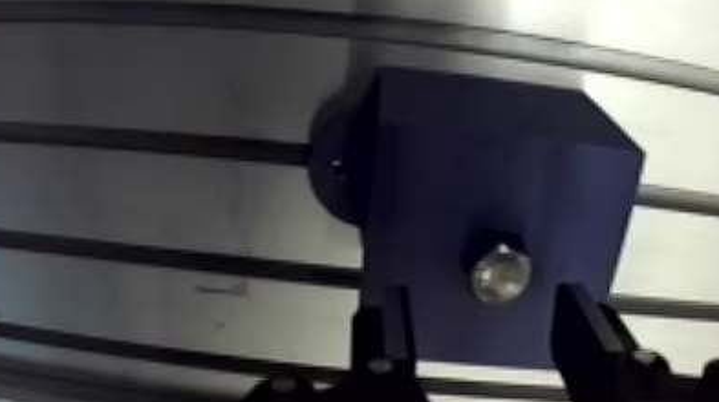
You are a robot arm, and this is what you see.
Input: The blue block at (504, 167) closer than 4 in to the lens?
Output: No.
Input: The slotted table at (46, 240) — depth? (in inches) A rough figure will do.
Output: 11 in.
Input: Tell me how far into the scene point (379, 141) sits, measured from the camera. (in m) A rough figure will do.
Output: 0.18 m.
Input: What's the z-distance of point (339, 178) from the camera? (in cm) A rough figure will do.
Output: 25 cm.
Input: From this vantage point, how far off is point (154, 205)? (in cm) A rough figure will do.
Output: 27 cm.
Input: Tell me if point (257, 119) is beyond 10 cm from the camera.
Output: Yes.
